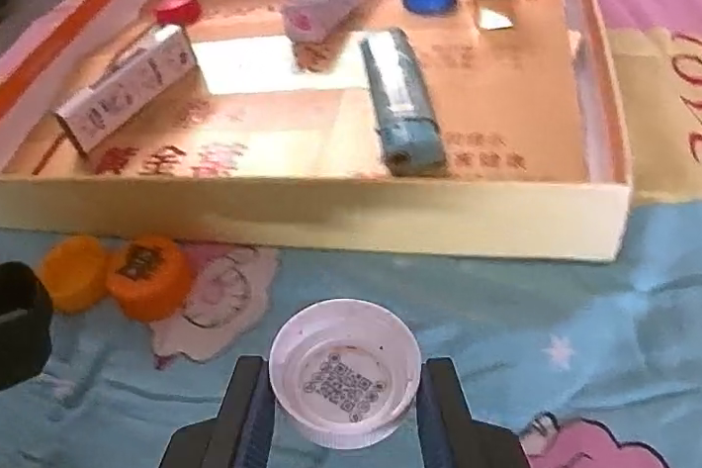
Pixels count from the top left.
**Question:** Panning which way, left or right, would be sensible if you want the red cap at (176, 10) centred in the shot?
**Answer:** left

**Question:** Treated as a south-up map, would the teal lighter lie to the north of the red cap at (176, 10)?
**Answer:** yes

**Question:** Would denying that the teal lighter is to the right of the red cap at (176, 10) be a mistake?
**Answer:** yes

